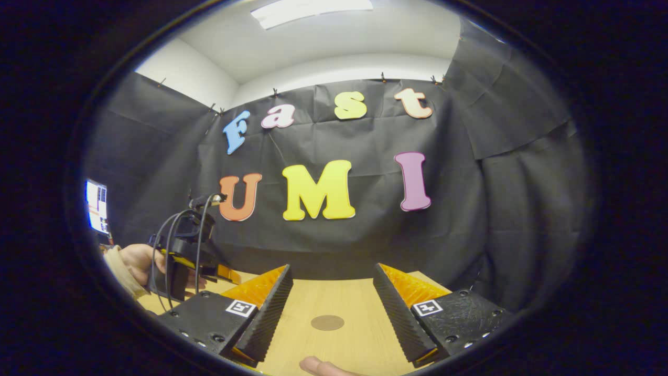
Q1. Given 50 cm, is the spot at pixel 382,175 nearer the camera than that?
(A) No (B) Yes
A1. A

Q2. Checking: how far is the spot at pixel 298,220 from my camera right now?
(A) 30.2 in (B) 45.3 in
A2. A

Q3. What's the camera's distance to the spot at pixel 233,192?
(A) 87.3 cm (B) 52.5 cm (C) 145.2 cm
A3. A

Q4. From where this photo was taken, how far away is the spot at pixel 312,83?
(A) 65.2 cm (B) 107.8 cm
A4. B

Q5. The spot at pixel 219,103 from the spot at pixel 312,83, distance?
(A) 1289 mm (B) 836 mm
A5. A

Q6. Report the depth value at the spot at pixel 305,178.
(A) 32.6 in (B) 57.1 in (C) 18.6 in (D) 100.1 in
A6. A

